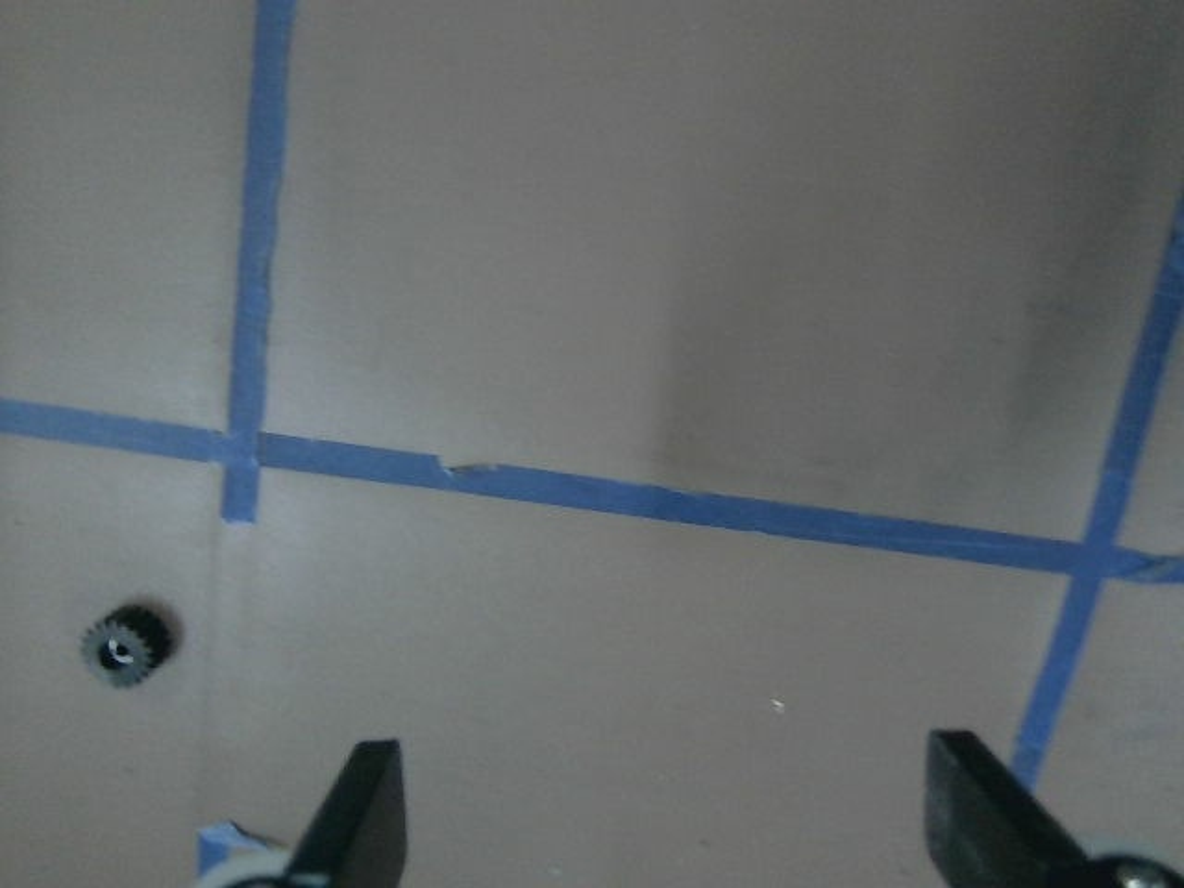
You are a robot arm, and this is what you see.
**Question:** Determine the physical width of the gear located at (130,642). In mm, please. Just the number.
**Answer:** 25

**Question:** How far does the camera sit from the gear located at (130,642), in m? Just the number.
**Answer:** 0.247

